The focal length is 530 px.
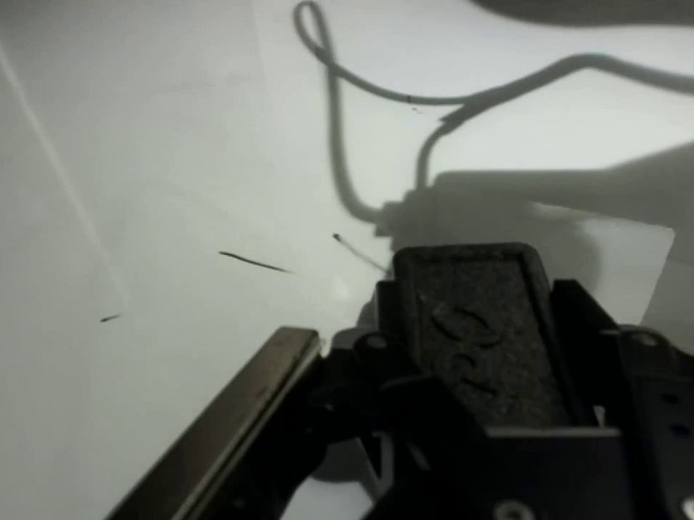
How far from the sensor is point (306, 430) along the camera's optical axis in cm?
11.6

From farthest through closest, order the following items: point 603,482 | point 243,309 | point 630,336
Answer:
1. point 243,309
2. point 630,336
3. point 603,482

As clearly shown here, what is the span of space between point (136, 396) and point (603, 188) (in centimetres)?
23.1

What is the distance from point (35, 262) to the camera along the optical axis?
27.1cm

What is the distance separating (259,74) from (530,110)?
0.637 feet

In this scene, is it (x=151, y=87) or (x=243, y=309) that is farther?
(x=151, y=87)

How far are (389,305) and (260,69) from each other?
30.5 cm

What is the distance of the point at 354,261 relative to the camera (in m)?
0.238

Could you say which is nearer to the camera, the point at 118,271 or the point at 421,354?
the point at 421,354

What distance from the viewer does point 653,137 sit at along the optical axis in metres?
0.286

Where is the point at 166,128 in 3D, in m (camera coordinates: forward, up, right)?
(0.345, 0.083, -0.113)

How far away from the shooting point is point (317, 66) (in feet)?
1.282

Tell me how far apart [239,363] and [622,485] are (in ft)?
0.496

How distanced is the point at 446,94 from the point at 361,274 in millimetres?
170

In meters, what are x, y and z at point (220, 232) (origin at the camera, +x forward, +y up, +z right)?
(0.264, 0.014, -0.061)

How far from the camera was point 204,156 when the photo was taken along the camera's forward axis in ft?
1.033

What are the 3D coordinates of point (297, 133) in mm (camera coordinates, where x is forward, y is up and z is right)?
(323, 76, -29)

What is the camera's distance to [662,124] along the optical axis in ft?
0.963

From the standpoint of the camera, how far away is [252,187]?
28.8 cm

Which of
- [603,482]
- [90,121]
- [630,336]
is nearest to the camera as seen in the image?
[603,482]

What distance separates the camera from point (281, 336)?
123mm

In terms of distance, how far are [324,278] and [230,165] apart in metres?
0.110

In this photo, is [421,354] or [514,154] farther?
[514,154]
